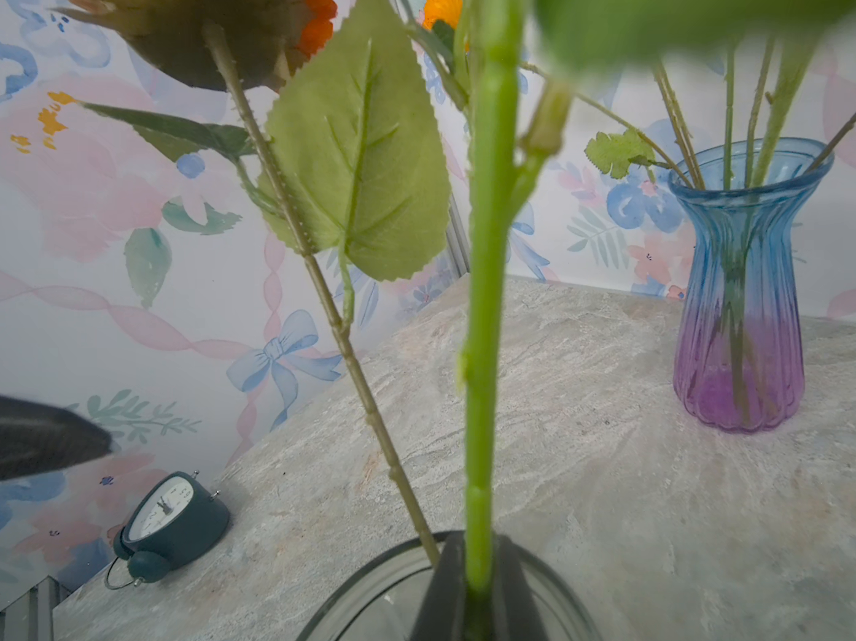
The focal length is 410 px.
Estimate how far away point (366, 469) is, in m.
0.478
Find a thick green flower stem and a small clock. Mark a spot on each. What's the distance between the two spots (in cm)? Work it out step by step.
Thick green flower stem: pixel (212, 33), depth ≈ 15.0 cm
Small clock: pixel (175, 526), depth ≈ 42.4 cm
Difference across the image ≈ 36.4 cm
Depth difference = 42.4 - 15.0 = 27.4 cm
Total distance = sqrt(difference across the image^2 + depth difference^2) = sqrt(36.4^2 + 27.4^2) = 45.6 cm
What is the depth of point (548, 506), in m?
0.376
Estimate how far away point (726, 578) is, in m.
0.293
